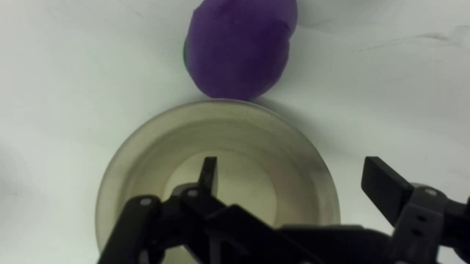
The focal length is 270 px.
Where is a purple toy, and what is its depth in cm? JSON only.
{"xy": [240, 32], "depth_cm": 14.5}
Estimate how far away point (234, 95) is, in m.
0.16
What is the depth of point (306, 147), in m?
0.18
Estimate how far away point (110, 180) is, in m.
0.18
